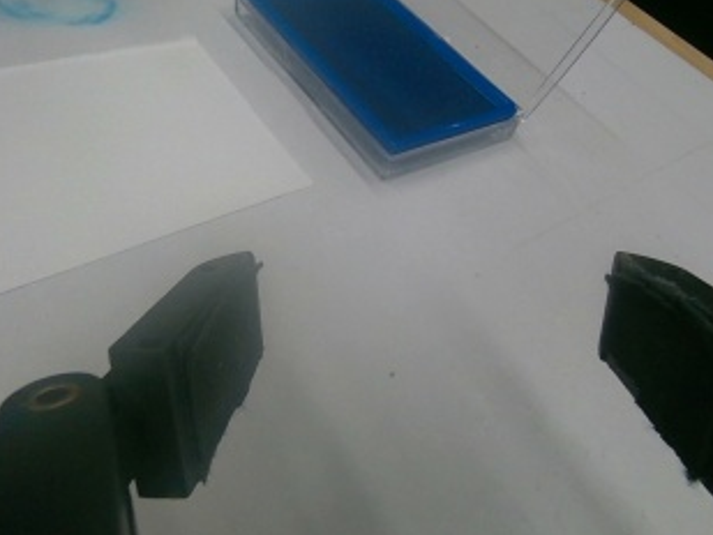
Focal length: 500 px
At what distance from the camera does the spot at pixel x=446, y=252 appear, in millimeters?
201 mm
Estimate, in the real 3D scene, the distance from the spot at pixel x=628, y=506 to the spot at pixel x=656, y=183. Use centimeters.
18.3 cm
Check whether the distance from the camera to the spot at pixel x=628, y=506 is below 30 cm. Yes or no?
yes
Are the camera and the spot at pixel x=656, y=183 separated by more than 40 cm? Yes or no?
no
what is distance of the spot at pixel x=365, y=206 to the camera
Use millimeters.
206 mm
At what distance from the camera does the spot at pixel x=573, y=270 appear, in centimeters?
21.0 cm
